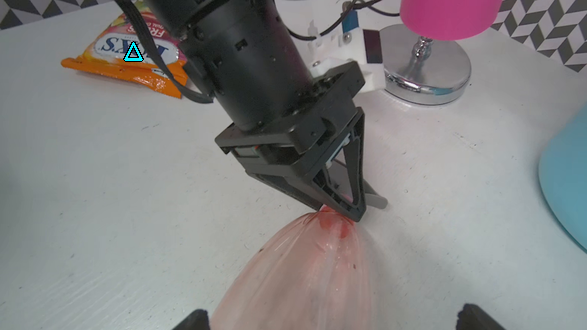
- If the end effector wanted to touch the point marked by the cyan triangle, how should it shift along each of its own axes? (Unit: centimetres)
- Left: 22cm, then up: 7cm, then forward: 25cm
